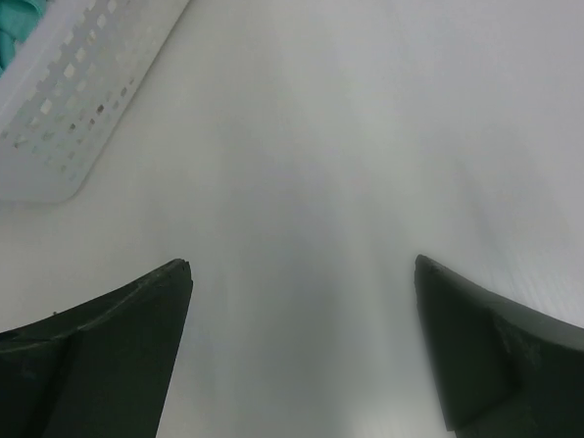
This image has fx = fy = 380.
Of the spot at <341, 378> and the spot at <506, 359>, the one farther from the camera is the spot at <341, 378>.
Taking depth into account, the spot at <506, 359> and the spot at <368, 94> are 8 inches apart.
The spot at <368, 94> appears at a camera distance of 10 inches.
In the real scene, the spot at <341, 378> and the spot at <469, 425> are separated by 4 inches, point to point.
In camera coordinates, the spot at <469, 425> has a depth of 4 inches.
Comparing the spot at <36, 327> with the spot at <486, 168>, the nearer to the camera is the spot at <36, 327>.
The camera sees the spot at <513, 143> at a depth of 9 inches.
